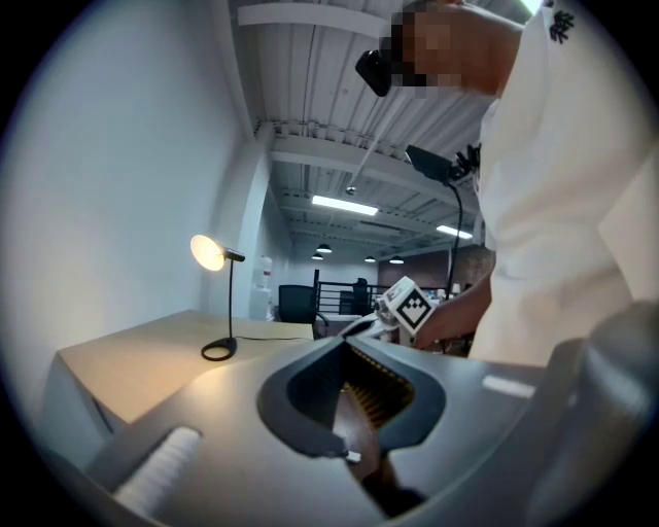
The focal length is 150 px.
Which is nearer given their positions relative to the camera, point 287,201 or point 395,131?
point 395,131

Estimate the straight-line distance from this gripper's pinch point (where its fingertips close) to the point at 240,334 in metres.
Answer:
0.870

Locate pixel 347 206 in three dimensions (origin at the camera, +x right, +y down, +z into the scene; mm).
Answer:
(250, -865, 2325)

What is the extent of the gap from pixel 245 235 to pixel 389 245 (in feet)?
12.980

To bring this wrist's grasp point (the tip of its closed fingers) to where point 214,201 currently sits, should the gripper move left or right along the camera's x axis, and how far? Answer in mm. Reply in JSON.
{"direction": "left", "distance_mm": 963}

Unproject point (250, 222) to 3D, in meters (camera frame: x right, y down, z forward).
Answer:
(-0.797, -0.388, 1.415)

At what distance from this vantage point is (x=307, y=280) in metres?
4.224

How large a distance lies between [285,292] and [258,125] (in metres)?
1.931

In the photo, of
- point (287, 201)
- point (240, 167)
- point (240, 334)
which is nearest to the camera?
point (240, 334)

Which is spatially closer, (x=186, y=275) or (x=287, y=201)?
(x=186, y=275)

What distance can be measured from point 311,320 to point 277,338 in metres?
0.921

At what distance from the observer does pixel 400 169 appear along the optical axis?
1.817 meters

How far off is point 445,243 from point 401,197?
2.303m

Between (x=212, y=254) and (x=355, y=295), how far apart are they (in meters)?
2.727

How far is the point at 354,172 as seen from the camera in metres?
1.849

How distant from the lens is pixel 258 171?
1.370 meters

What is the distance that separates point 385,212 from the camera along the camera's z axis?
11.704 feet

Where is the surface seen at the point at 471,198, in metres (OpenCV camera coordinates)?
(2.484, -1.140, 2.103)

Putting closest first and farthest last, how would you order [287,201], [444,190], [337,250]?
1. [444,190]
2. [287,201]
3. [337,250]

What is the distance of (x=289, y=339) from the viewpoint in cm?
77.7

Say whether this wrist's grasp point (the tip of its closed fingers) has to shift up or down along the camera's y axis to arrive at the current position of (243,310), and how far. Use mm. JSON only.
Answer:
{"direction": "down", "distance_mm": 429}

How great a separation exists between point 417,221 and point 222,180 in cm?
415.5

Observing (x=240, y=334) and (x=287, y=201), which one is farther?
(x=287, y=201)

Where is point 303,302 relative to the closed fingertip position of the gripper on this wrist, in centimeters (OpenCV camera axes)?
(-31.9, 39.1, 156.4)

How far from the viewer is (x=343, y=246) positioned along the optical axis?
4394 mm

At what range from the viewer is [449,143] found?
1.316m

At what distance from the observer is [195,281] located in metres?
0.933
